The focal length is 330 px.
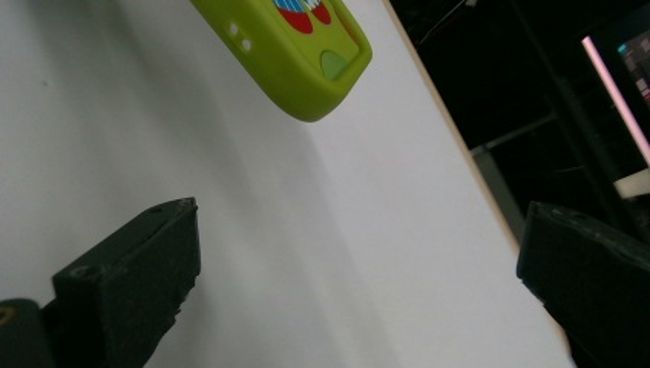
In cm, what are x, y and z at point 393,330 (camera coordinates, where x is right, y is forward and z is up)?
(4.0, 19.1, -8.4)

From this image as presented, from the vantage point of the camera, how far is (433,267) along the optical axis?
0.249 m

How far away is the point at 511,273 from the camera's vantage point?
0.353 meters

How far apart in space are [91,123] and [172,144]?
29 millimetres

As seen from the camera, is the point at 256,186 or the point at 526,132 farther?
the point at 526,132

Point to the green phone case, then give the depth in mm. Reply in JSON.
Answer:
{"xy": [296, 52], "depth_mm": 88}

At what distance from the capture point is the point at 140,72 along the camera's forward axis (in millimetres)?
144

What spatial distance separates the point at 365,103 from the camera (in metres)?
0.278

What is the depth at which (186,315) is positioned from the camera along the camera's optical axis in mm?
119

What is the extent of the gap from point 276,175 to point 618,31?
5.207ft

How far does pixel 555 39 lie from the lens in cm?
127.4

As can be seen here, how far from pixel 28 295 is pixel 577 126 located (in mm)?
1311

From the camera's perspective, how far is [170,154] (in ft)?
0.457

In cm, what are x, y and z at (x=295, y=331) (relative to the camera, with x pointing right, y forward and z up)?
(-1.3, 14.7, -6.5)

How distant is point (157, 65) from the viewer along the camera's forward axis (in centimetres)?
15.2

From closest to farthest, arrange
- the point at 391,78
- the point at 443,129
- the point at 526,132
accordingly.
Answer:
the point at 391,78 → the point at 443,129 → the point at 526,132

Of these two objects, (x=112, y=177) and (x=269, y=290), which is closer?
(x=112, y=177)

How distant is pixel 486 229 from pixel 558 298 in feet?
0.988
